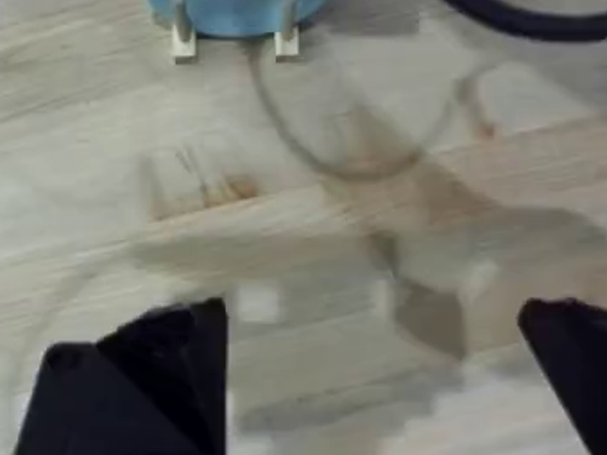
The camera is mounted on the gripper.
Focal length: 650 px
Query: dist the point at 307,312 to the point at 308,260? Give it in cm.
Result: I'd say 3.5 cm.
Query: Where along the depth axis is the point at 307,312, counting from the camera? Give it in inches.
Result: Approximately 17.3 in.
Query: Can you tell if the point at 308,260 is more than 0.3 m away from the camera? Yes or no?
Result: Yes
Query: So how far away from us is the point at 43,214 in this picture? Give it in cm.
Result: 42.6 cm from the camera.
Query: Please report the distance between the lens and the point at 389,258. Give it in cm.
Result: 44.9 cm, roughly.
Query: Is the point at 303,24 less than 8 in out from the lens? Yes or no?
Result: No
